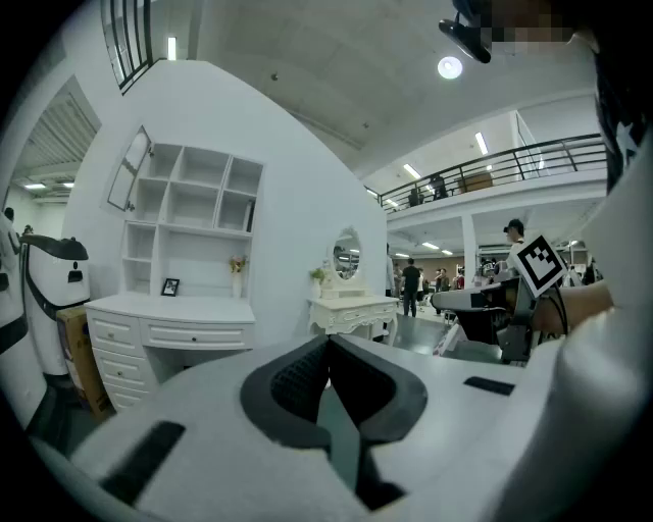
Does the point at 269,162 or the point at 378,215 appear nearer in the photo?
the point at 269,162

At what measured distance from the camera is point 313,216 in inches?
64.66

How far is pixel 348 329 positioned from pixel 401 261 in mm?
5311

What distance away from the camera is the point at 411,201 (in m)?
4.131

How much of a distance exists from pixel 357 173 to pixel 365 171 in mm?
381

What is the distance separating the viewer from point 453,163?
164.00 inches

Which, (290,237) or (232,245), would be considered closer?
(232,245)

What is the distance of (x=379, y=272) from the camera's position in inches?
86.95

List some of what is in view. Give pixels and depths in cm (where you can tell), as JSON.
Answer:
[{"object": "white shelf cabinet", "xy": [199, 205], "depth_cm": 105.3}, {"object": "cabinet door", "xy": [129, 172]}]

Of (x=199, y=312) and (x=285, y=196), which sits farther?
(x=285, y=196)

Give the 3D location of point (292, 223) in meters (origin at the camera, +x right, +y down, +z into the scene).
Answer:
(-0.349, -0.369, 1.504)

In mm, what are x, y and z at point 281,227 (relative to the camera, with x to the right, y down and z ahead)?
(-444, -316, 1440)

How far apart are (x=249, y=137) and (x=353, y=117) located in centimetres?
441.3

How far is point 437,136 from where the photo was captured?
10.125 ft

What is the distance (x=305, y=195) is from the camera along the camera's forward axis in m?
1.593

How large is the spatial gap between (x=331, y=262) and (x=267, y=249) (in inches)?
26.97

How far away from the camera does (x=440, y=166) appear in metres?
4.569

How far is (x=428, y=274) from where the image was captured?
245.11 inches
